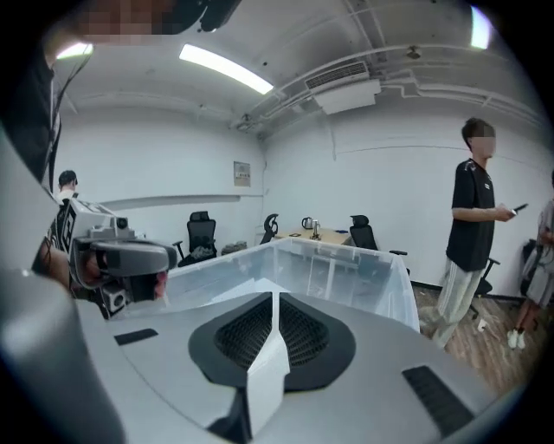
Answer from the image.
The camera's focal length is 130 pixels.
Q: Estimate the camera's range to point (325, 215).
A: 236.7 centimeters
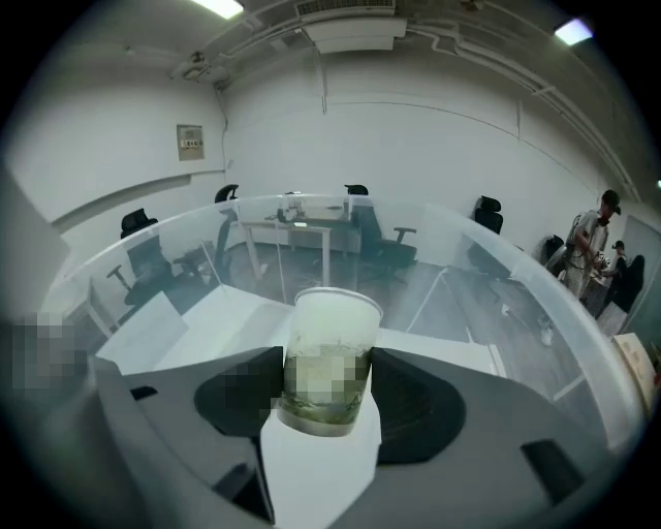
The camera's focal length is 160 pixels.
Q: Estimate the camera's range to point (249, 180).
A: 222.0 centimeters
